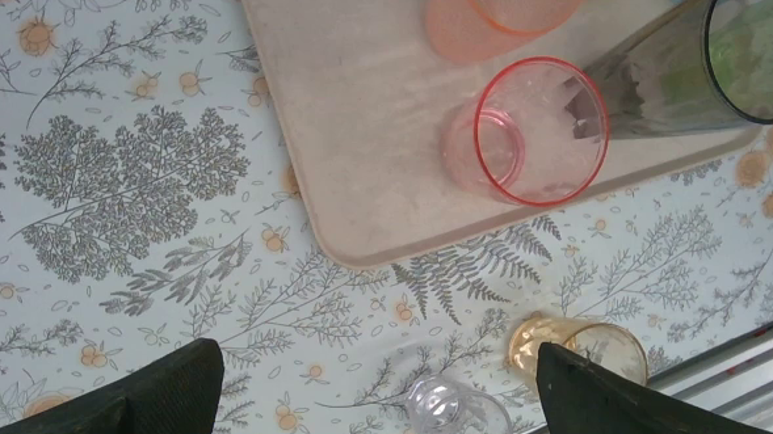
left or right: which way does the pink-rimmed tumbler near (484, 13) go to reach the floral table cloth near (134, 226)?
(A) right
(B) left

B

For the pale pink tray near (365, 95) to reach the location of the pink-rimmed tumbler near (484, 13), what distances along the camera's left/right, up/down and forward/back are needed?
(A) right 2.5 inches; up 0.4 inches; back 3.5 inches
(B) left 2.5 inches; up 0.4 inches; back 3.5 inches

A

To be placed on the pink-rimmed tumbler, does the floral table cloth near (134, 226) have to go down or up in the frame?
(A) down
(B) up

B

Would going 10 inches forward take the gripper's fingertips beyond the floral table cloth near (134, 226)?
(A) No
(B) Yes

B

